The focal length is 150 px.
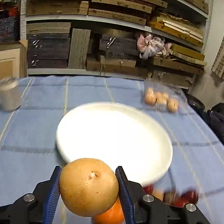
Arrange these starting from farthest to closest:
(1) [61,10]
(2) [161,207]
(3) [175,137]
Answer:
(1) [61,10], (3) [175,137], (2) [161,207]

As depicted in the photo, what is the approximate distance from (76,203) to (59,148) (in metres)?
0.183

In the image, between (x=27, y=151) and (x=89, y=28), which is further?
(x=89, y=28)

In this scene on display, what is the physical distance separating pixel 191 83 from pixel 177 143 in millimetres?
1479

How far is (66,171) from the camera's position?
9.2 centimetres

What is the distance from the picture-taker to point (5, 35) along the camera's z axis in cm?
98.8

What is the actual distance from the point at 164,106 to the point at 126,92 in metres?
0.162

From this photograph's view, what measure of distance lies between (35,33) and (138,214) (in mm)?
1425

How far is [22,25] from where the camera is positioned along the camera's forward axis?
96.4 cm

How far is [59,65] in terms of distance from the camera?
4.208ft

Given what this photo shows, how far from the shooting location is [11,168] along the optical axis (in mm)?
221

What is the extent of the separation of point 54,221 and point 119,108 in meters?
0.325

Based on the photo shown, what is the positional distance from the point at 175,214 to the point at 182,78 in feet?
5.576

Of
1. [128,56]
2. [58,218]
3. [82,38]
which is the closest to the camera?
[58,218]

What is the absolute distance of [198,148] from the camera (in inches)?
15.40

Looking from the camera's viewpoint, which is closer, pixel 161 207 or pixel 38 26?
pixel 161 207

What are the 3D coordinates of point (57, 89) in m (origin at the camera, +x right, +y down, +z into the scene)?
(-0.195, -0.086, 0.510)

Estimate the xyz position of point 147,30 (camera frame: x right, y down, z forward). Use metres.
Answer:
(0.365, -0.793, 1.263)

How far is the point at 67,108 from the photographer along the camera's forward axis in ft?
1.391

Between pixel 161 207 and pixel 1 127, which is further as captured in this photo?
pixel 1 127

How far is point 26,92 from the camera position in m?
0.461

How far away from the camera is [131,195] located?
82 millimetres

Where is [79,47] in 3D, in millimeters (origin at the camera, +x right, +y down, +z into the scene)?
(-279, -606, 1259)
